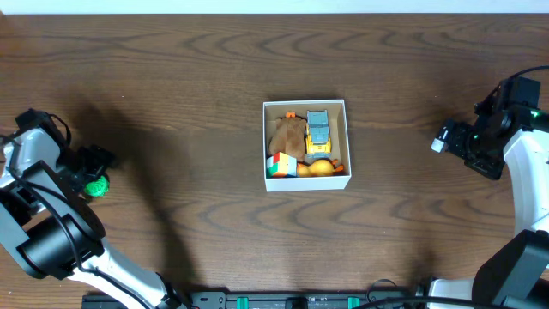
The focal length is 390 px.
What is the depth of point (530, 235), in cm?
42.0
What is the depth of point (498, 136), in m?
0.594
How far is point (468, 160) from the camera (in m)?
0.727
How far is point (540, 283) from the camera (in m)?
0.452
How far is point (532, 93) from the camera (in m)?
0.618
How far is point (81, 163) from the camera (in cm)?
78.4
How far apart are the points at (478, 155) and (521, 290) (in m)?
0.315
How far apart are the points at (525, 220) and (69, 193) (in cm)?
56.1
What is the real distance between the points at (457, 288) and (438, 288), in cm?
6.9
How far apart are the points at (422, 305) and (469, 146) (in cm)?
29.9
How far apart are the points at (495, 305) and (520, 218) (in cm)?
11.1
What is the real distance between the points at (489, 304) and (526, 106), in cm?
33.4
